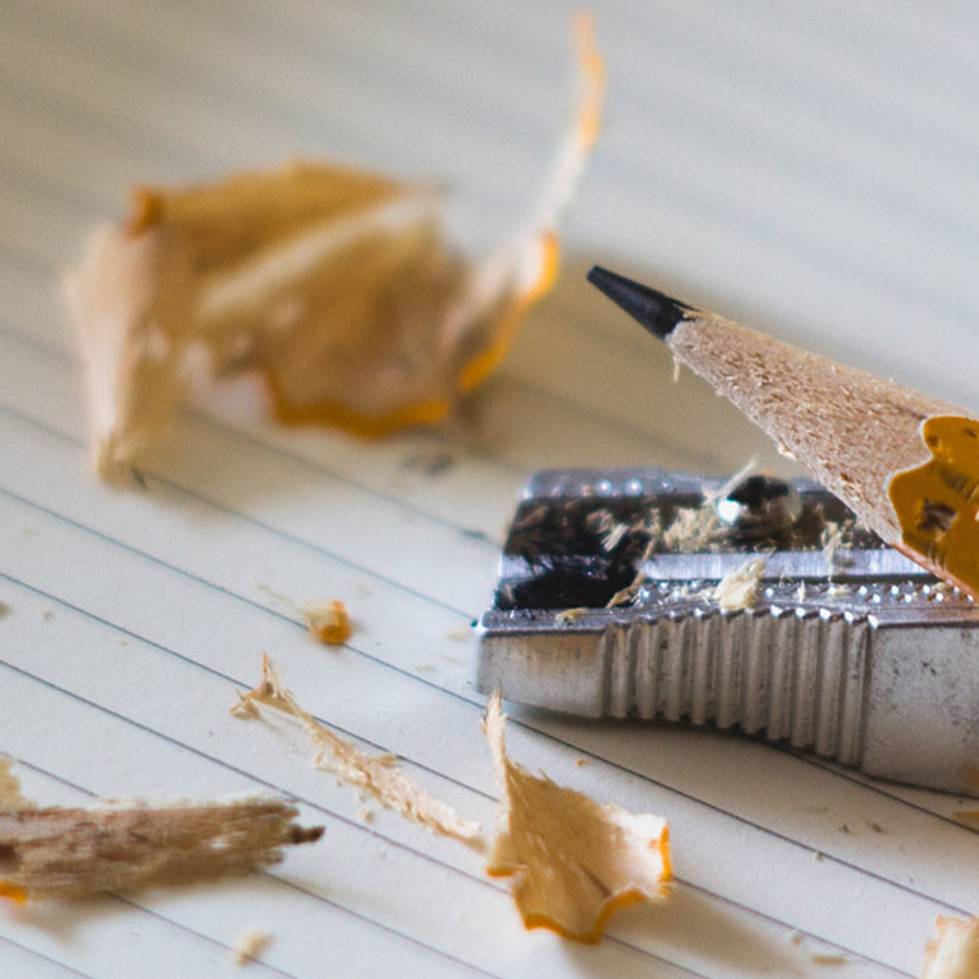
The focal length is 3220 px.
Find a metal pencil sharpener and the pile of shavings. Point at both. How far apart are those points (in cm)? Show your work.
Metal pencil sharpener: pixel (745, 632), depth ≈ 14.1 cm
Pile of shavings: pixel (310, 292), depth ≈ 16.8 cm
Offset in the image plane ≈ 2.5 cm
Depth offset = 16.8 - 14.1 = 2.7 cm
Distance = √(offset in the image plane² + depth offset²) = √(2.5² + 2.7²) = 3.7 cm
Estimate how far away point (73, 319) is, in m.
0.165
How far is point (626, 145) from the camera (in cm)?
17.9
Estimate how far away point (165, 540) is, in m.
0.154
